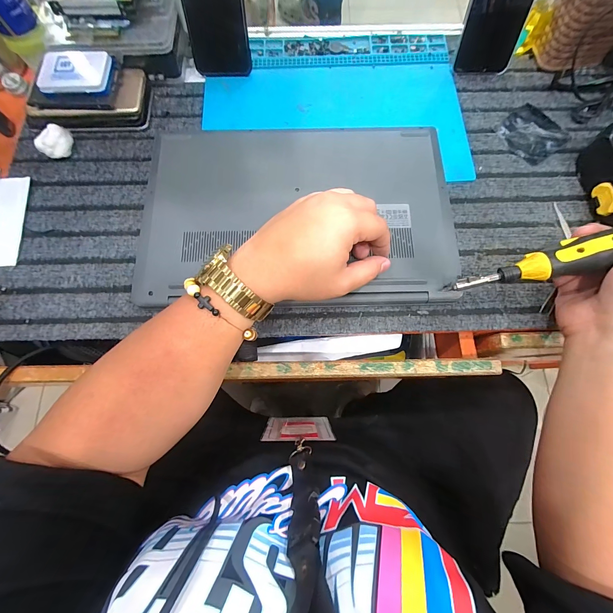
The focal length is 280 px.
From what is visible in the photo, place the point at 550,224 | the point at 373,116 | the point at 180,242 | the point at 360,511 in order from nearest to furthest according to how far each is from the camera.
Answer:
the point at 360,511
the point at 180,242
the point at 550,224
the point at 373,116

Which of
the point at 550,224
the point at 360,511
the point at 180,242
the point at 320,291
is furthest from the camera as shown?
the point at 550,224

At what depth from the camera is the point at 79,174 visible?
0.364m

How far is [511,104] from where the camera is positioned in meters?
0.393

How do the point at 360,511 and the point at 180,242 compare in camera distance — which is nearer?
the point at 360,511

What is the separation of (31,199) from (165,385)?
31.5 cm

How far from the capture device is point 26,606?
0.167 metres

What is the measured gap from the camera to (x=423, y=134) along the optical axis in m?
0.353

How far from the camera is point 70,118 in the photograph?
36.2 cm

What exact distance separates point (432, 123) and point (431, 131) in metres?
0.043

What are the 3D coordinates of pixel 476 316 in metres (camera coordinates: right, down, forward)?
(0.189, 0.011, 0.317)

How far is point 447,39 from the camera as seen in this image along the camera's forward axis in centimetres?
41.7

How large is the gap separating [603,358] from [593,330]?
0.079 ft

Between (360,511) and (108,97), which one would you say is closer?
(360,511)

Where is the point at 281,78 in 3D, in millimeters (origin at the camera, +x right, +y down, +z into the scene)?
(-36, -323, 403)

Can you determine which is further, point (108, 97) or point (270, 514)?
point (108, 97)

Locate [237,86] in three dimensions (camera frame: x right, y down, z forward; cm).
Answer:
(-9.7, -30.9, 39.9)

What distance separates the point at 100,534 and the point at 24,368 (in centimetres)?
20.4

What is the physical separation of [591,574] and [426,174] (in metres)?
0.400

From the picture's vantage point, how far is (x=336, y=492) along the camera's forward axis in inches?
11.81

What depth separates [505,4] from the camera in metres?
0.353

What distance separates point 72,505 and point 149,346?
126 mm

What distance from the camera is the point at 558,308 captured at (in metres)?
0.287
